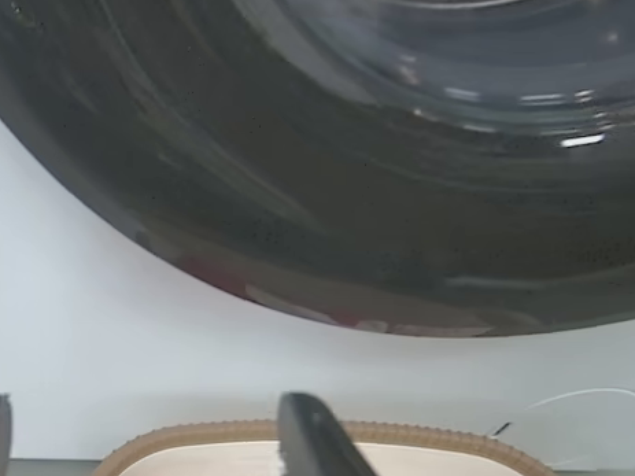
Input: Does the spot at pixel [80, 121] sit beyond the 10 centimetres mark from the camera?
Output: Yes.
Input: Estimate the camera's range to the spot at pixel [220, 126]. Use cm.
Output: 29.0 centimetres.
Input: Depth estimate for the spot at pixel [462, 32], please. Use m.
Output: 0.321 metres.
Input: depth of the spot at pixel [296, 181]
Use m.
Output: 0.311 metres.
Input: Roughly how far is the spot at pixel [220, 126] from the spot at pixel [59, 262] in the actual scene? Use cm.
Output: 12.2 centimetres.
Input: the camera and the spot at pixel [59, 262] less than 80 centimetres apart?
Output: Yes.
